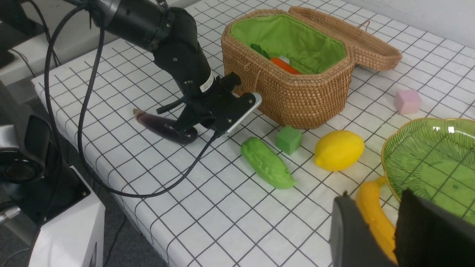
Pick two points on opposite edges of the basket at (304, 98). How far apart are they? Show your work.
Real size ≈ 27.9 cm
Opposite edges: (232, 21), (347, 93)
Size in pixels = √((347 - 232)² + (93 - 21)²) = 136 px
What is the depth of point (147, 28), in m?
0.415
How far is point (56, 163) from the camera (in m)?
0.547
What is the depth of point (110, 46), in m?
0.945
